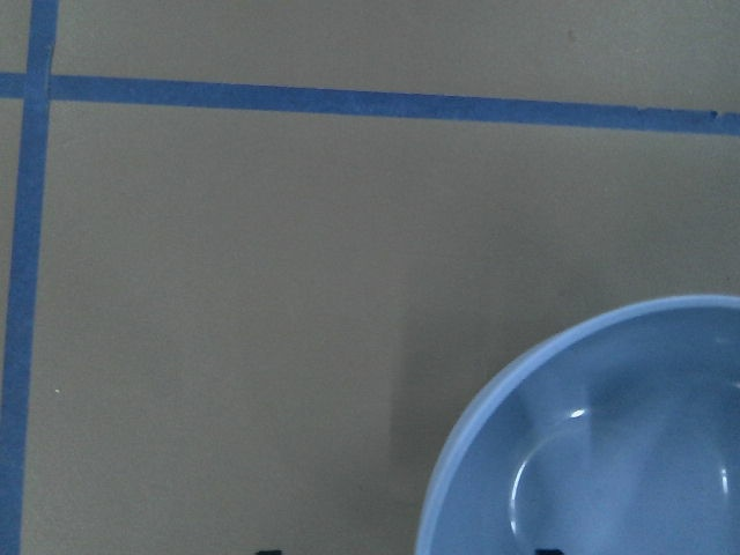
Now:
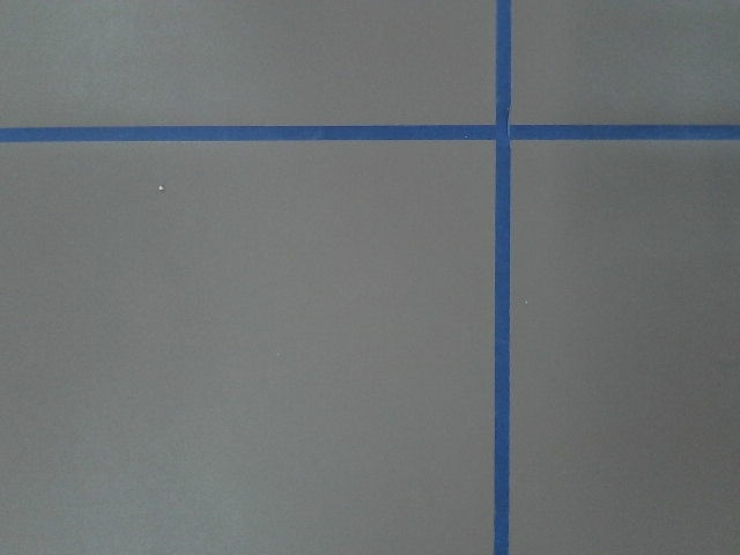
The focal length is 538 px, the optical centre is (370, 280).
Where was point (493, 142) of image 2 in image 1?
[20, 102]
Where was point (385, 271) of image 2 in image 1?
out of view
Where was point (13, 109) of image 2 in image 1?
out of view
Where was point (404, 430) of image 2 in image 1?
out of view
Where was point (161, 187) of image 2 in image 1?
out of view
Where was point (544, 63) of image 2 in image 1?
out of view
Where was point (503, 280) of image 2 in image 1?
[26, 347]
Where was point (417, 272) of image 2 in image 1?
out of view
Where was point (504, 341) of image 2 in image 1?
[22, 460]
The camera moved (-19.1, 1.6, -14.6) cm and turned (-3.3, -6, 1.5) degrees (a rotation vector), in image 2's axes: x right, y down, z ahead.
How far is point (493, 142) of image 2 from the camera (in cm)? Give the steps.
Match in image 1: (20, 102)
Lens distortion: small
With the camera's turn undone = (20, 102) rotated by (3.3, 6, -1.5) degrees = (85, 87)
Shift in x = 85 − 493 = -408 px
Pixels from centre = 85 − 370 = -285 px
Depth = (focal length × move right − pixels from centre × move ahead) ÷ shift = (538 × (-19.1) − (-285) × (-14.6)) ÷ (-408) = (-10275.8 − 4161) ÷ (-408) = -14436.8 ÷ (-408) = 35.4 cm
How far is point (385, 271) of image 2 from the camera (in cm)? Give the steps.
Match in image 1: out of view, so can't triangulate
Estimated depth ≈ 35.8 cm
